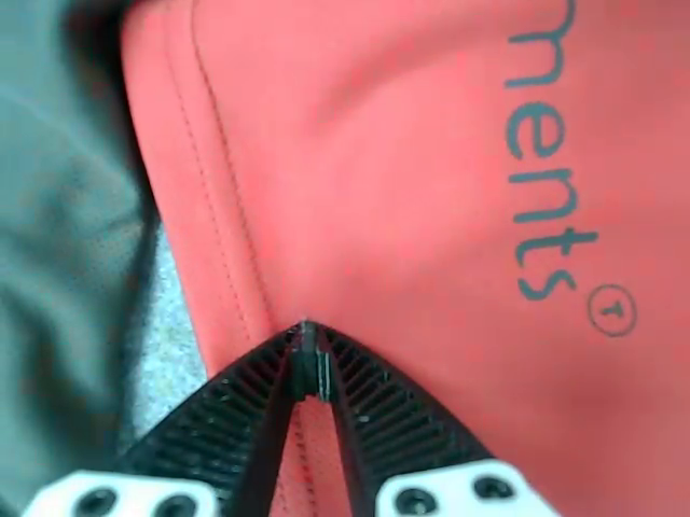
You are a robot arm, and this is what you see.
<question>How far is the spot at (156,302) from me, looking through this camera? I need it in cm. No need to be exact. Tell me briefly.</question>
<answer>The range from the camera to the spot at (156,302) is 12 cm.</answer>
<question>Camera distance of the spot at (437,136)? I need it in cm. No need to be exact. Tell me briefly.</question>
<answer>Along the camera's viewing axis, the spot at (437,136) is 11 cm out.</answer>
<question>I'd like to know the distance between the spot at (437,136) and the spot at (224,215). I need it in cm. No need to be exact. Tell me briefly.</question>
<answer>Straight-line distance, the spot at (437,136) to the spot at (224,215): 5 cm.</answer>
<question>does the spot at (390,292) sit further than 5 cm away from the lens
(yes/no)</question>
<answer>Yes.</answer>
